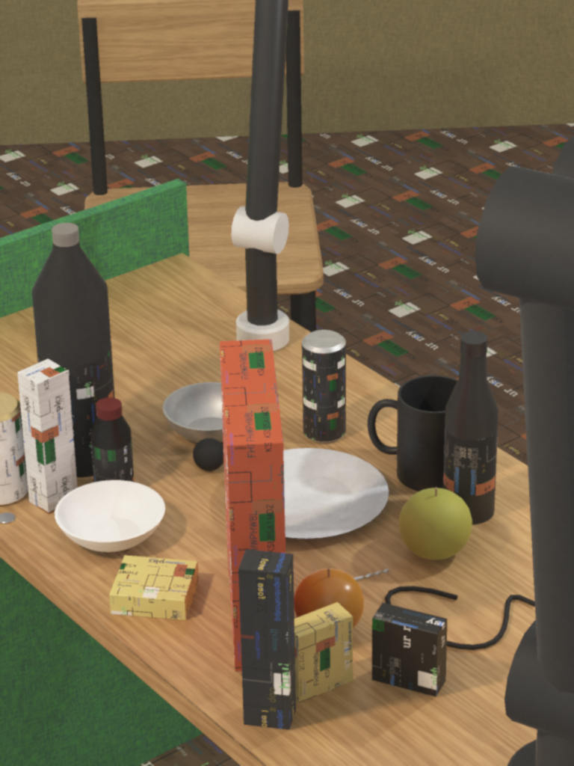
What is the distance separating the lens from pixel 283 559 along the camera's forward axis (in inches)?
84.27

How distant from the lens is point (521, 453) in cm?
428.8

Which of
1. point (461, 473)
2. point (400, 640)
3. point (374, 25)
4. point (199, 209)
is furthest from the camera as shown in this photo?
point (374, 25)

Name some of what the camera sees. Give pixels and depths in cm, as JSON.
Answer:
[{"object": "coin", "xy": [7, 518], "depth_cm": 255.5}]

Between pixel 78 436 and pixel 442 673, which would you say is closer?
pixel 442 673

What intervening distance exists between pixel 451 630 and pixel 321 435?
0.399 m

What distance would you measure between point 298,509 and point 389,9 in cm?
309.6

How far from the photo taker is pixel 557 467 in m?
1.825

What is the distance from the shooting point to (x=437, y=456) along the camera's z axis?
2.562 meters

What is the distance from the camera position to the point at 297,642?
221.9 centimetres

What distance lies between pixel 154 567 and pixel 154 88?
3246 mm

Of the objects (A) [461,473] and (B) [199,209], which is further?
(B) [199,209]

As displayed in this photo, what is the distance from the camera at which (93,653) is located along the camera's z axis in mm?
3346

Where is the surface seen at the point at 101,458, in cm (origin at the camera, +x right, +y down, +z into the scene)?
(-21.7, 8.8, 255.8)

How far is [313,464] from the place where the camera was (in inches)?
103.48

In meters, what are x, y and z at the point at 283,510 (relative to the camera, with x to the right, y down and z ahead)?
(-0.003, 0.128, 2.204)

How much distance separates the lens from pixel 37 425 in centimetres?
250.5

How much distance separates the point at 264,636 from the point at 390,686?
184 millimetres
